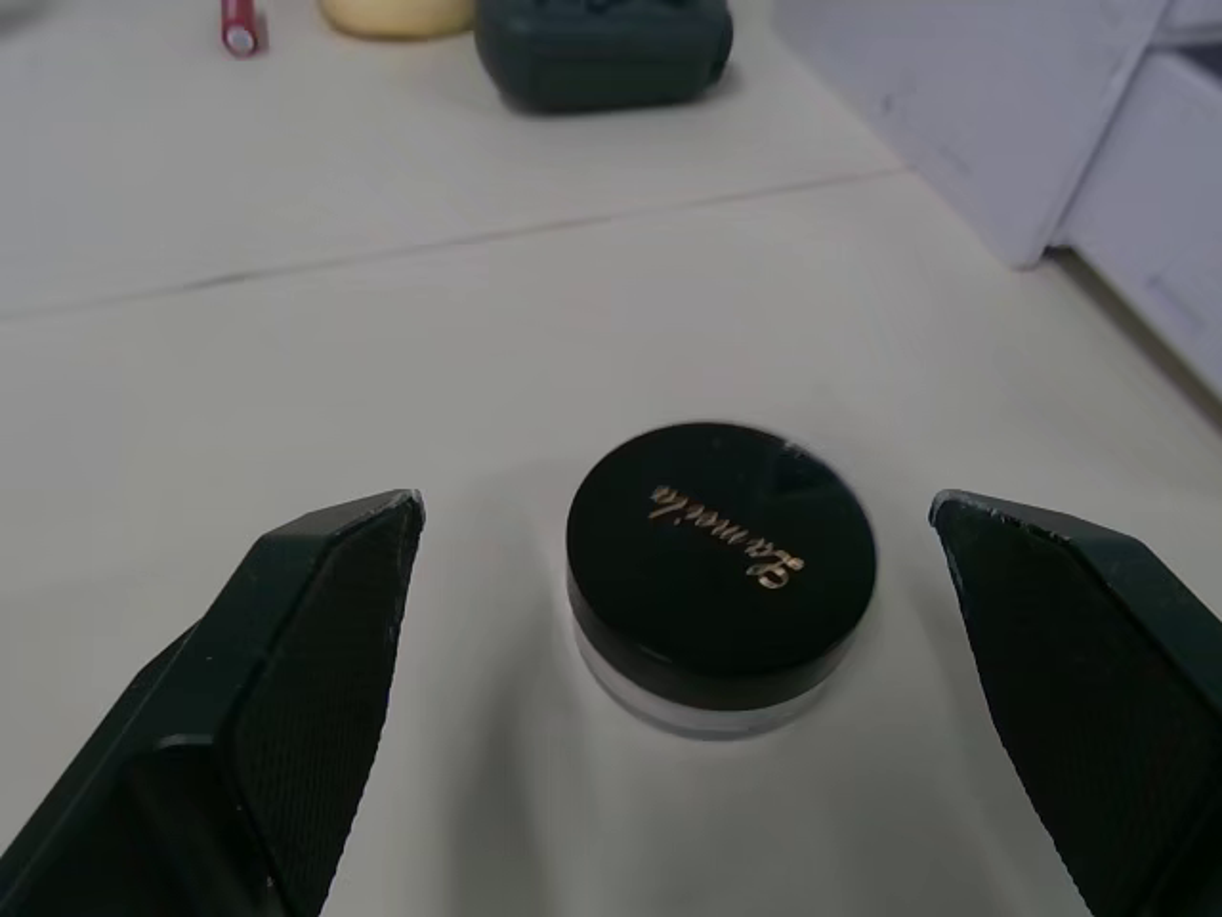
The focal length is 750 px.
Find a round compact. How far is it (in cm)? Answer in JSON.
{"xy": [724, 566], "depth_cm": 12.3}
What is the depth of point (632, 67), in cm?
27.4
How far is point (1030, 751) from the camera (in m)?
0.076
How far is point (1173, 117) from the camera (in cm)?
17.8
